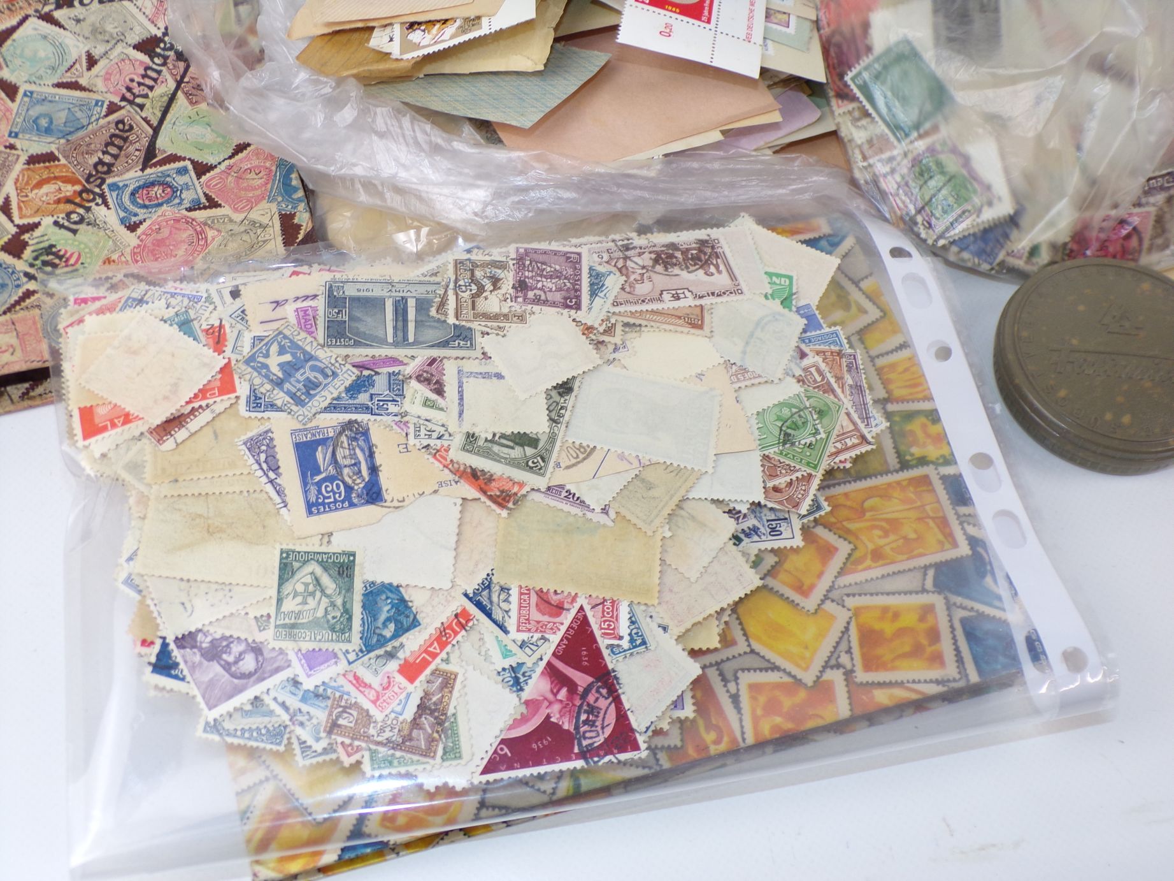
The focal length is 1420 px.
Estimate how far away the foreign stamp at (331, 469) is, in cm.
32.4
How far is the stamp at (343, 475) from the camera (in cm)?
32.4
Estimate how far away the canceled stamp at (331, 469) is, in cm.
32.4
